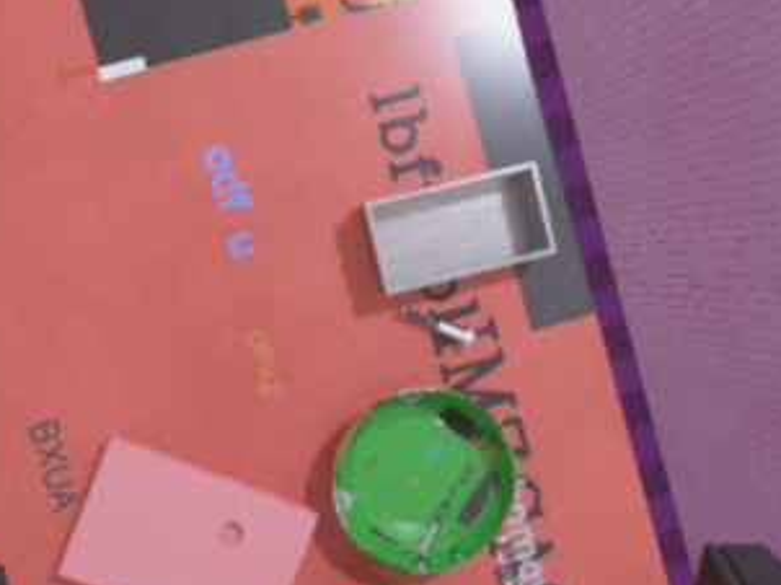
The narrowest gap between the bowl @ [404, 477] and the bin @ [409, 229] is 0.043 m.
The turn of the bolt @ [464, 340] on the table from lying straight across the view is 24 deg.
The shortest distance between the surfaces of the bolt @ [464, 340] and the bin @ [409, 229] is 0.008 m.
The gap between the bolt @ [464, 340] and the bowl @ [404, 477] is 0.023 m.
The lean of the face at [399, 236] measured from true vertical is 90 deg.
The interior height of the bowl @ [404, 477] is 0.020 m.
